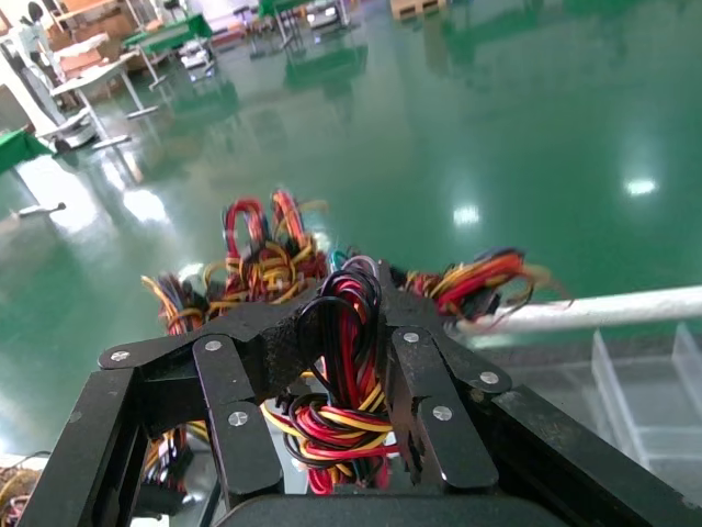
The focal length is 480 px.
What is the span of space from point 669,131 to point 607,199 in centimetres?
62.4

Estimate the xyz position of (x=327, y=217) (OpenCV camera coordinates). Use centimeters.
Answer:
(-13.6, -25.2, 266.9)

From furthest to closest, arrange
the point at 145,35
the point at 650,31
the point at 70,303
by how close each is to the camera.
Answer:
the point at 145,35 > the point at 650,31 > the point at 70,303

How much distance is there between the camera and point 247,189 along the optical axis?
3251 mm

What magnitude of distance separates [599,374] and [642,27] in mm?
3833

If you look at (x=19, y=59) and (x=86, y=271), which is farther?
(x=19, y=59)

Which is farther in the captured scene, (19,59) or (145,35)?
(145,35)

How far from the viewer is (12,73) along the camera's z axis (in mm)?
5061

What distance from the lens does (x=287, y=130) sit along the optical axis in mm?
3872

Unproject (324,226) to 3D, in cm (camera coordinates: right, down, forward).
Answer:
(-15.1, -19.9, 260.8)

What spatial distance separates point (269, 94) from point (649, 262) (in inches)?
155.33

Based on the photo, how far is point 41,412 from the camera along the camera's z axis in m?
2.006

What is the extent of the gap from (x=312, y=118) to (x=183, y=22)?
13.705 feet

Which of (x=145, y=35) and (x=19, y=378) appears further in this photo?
(x=145, y=35)

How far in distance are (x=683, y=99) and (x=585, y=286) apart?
58.17 inches

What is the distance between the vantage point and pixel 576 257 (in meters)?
1.904

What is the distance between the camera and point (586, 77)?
3.042 metres

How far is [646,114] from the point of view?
8.318 ft

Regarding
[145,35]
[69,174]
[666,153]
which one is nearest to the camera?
[666,153]

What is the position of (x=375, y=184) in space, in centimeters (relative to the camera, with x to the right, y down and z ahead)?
(13.8, -45.4, 279.8)

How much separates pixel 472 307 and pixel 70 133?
650.4 centimetres

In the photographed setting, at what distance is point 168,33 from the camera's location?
6.750 m

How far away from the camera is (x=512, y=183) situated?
94.37 inches
